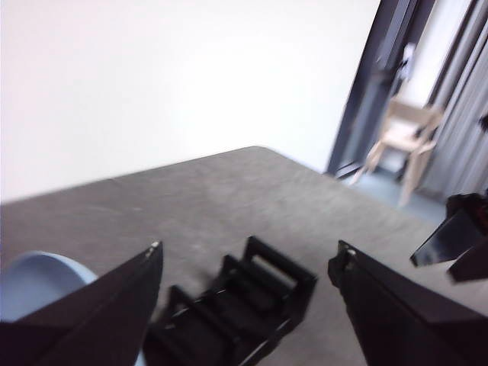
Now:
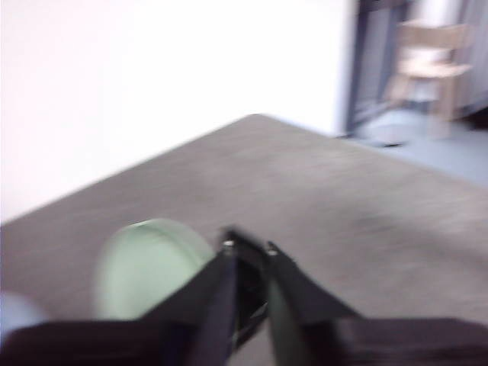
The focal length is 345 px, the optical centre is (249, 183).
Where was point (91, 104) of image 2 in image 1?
[115, 101]
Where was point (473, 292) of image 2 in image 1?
hidden
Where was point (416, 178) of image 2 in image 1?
[410, 228]
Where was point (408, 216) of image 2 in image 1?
[406, 261]
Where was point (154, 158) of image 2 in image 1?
[159, 168]
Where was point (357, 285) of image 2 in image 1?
hidden
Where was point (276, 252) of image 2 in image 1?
on the gripper
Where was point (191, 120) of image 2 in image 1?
[200, 138]
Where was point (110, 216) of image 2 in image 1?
[114, 215]
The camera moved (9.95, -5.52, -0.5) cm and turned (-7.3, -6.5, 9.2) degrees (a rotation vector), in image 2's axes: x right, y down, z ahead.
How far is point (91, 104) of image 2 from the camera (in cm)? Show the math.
Same point in image 1: (115, 101)
Lens distortion: small
Without the rotation = (115, 101) rotated by (7.3, 6.5, -9.2) degrees = (140, 77)
Parallax in x = 140 - 91 = 49 px
Pixels from centre = 140 - 249 = -109 px
Depth = (focal length × move right - pixels from centre × move ahead) / parallax = (345 × 9.95 - (-109) × (-0.5)) / 49 = (3432.75 - 54.5) / 49 = 3378.25 / 49 = 68.9 cm
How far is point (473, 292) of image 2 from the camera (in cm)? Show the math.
Same point in image 1: hidden, so can't triangulate
Depth ≈ 52.7 cm
